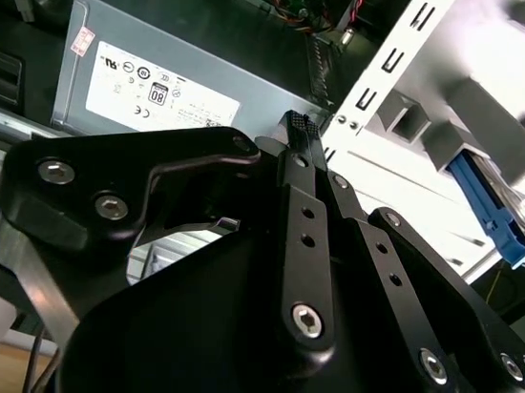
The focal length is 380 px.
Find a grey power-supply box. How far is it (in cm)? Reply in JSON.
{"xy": [166, 51], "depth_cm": 19.2}
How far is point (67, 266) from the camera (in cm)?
6.8
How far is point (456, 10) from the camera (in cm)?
31.9
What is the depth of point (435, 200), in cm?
43.7
